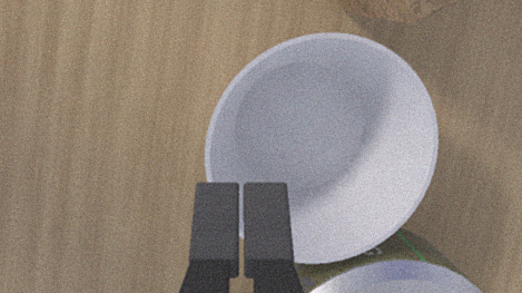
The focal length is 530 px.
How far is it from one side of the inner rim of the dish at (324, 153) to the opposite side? 66 millimeters
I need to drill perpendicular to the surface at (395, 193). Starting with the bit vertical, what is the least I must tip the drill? 70 deg
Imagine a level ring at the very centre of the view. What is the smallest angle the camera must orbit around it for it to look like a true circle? 20 deg
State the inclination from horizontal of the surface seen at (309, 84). 0 deg
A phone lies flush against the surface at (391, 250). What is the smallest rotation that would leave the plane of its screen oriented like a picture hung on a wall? 0 deg
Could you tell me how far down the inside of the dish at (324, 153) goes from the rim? 29 millimeters
